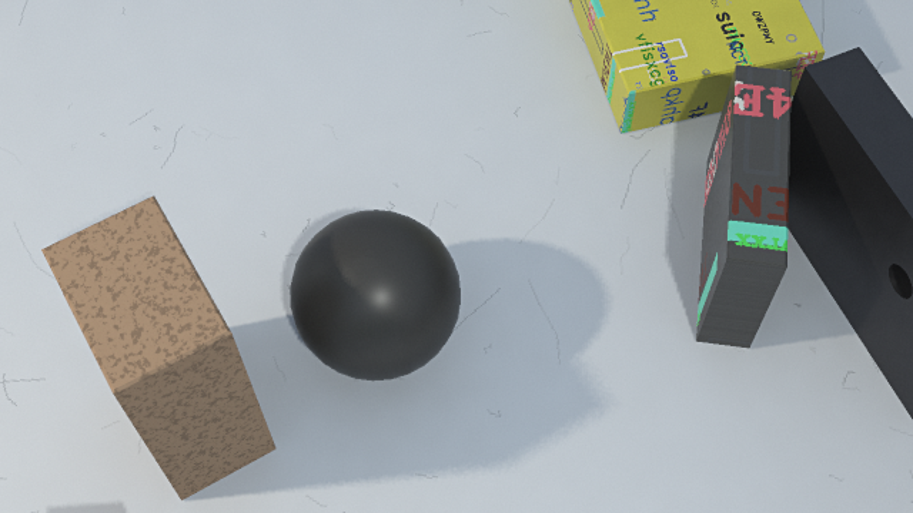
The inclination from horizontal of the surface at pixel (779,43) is 0 degrees.
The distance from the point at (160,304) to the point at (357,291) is 6.7 centimetres.
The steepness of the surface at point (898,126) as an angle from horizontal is 0 degrees.
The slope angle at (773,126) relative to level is 0 degrees.
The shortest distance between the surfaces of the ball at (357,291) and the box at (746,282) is 8.2 centimetres.
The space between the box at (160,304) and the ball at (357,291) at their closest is 2.3 centimetres.
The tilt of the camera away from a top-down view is 29 degrees.
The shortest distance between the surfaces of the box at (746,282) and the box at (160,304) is 14.9 centimetres.
